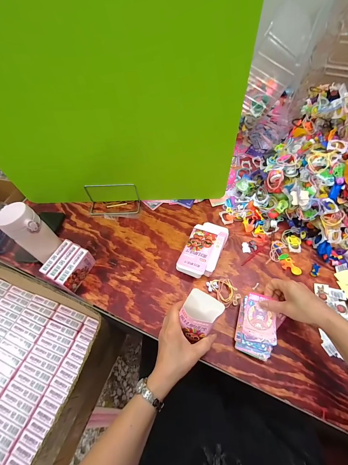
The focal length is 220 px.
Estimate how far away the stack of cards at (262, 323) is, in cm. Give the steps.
Edge pixels: (267, 296), (248, 355)
Actual size ≈ 12.6 cm
Apparent size = √((267 − 248)² + (355 − 296)²) = 62 px
Depth = focal length × actual size / apparent size = 220 × 12.6 / 62 = 44.7 cm
